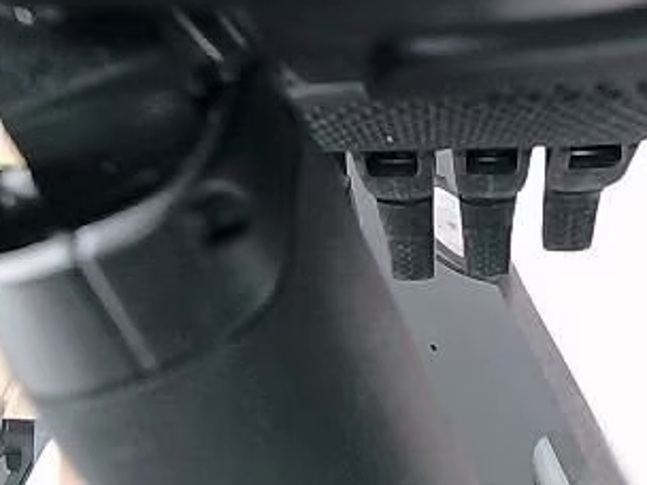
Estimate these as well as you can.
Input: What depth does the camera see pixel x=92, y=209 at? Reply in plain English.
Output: Pixel x=92, y=209 sits about 59mm away.
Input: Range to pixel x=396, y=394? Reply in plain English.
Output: The camera is 68mm from pixel x=396, y=394.
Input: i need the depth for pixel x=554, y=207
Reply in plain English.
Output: Approximately 143mm.
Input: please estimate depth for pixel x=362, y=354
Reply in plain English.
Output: Roughly 65mm.
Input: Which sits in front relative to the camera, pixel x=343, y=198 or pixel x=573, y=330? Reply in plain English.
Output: Pixel x=343, y=198 sits closer.
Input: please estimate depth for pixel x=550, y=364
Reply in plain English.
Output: Roughly 741mm.
